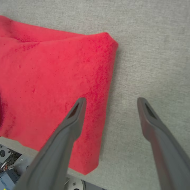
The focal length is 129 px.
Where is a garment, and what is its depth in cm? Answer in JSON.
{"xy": [41, 78], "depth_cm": 15.4}
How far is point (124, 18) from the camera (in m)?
0.158
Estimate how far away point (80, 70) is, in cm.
14.0
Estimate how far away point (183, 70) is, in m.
0.142
